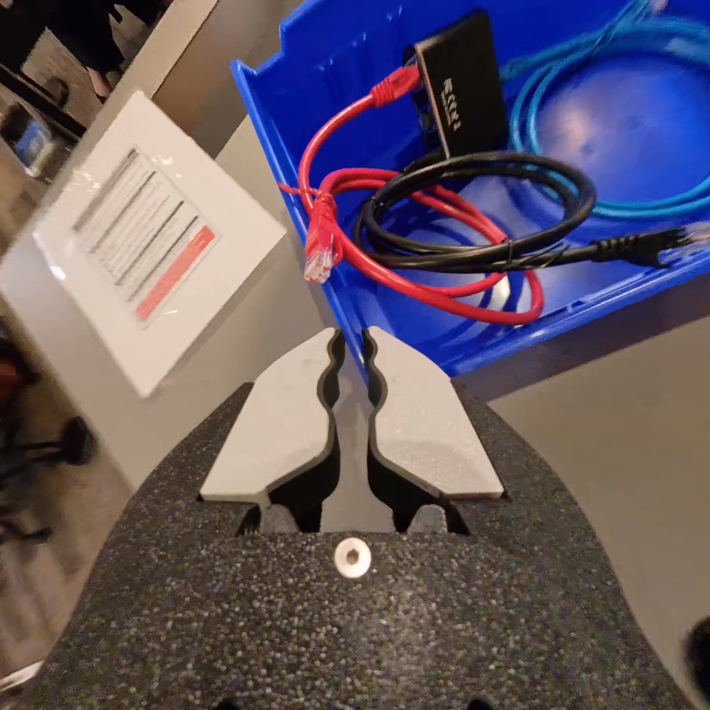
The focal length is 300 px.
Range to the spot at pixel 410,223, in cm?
Around 22.8 cm
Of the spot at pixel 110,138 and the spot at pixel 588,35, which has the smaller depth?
The spot at pixel 588,35
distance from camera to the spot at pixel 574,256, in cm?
Around 13.3 cm
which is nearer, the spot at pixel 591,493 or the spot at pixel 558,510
The spot at pixel 558,510
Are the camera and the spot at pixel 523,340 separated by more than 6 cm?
Yes
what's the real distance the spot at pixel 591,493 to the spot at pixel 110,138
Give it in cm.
Around 57.3 cm
